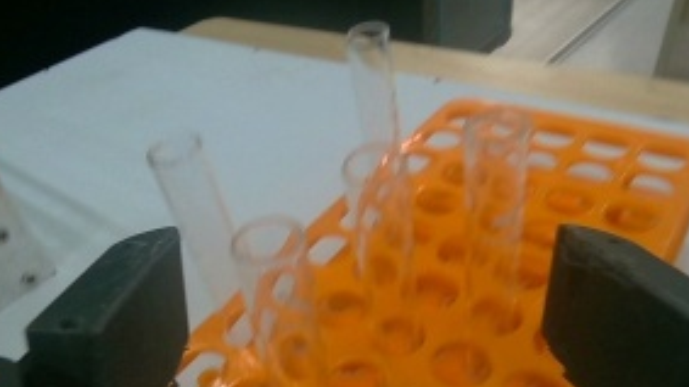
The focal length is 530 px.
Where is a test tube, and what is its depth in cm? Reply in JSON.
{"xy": [490, 208], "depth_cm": 13.3}
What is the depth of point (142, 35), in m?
0.600
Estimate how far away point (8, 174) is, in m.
0.394
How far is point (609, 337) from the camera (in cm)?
8.5
